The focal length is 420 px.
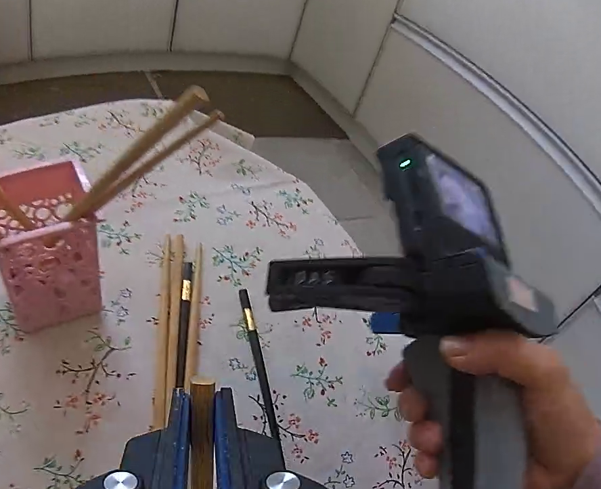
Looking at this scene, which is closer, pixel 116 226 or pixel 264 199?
pixel 116 226

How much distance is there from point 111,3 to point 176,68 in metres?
0.31

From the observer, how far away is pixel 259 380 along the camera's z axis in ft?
0.98

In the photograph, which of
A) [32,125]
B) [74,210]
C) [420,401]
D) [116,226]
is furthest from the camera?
[32,125]

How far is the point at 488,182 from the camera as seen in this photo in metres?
0.78

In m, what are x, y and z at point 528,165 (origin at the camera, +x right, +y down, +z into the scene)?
(0.433, -0.156, 0.689)

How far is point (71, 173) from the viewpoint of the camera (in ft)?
0.87

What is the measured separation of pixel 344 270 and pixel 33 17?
1103 mm

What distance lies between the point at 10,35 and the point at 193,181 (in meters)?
0.87

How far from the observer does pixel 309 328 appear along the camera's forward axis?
351mm

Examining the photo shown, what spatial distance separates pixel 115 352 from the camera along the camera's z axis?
0.28 meters

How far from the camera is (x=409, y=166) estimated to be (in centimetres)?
21.4

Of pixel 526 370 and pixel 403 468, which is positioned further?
pixel 403 468

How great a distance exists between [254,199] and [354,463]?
11.09 inches

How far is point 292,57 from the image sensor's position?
1300 mm

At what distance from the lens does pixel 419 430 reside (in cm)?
18.4

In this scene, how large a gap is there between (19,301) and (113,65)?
105.5 centimetres

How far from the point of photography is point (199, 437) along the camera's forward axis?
4.37 inches

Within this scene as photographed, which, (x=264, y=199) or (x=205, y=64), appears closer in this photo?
(x=264, y=199)

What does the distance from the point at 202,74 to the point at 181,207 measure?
3.130ft

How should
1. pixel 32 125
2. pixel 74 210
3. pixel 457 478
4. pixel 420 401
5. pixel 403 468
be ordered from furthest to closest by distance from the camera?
pixel 32 125, pixel 403 468, pixel 74 210, pixel 420 401, pixel 457 478

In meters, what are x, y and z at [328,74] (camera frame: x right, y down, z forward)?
(0.101, -0.494, 1.156)

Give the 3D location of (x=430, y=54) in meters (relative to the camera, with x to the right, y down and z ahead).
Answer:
(0.308, -0.423, 0.837)
